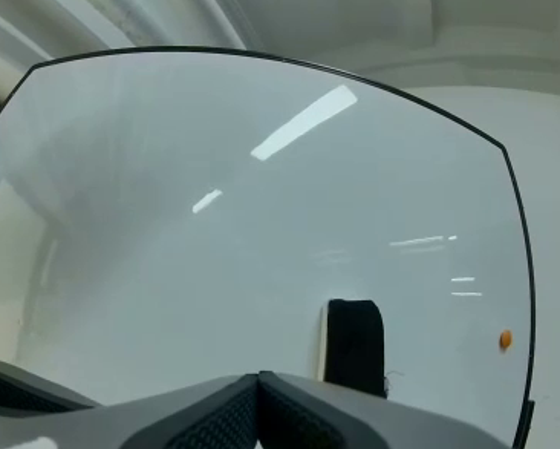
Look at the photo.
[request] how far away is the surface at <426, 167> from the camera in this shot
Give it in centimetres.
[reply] Around 37.0 cm.
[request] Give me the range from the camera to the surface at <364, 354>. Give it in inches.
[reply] Looks like 8.1 in.
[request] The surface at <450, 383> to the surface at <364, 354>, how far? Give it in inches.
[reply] About 7.3 in, straight-line.
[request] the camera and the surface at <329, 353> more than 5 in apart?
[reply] yep
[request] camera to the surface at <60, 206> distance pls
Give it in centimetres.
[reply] That's 23.8 cm.
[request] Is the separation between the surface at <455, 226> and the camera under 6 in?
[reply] nope
